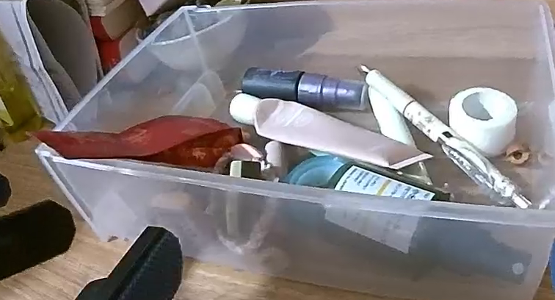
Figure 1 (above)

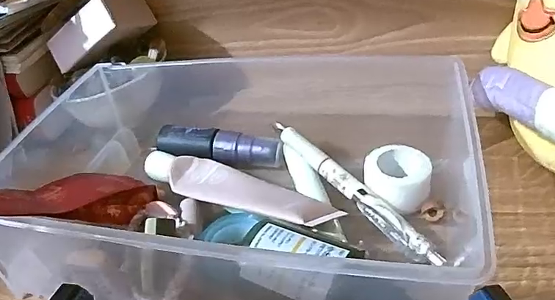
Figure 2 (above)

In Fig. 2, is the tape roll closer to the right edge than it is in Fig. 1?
No.
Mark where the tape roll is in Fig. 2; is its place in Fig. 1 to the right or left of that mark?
Right.
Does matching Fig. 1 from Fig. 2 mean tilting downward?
Yes.
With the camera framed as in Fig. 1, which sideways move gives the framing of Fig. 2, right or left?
Right.
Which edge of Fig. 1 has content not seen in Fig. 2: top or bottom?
Bottom.
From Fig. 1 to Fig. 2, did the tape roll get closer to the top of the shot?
No.
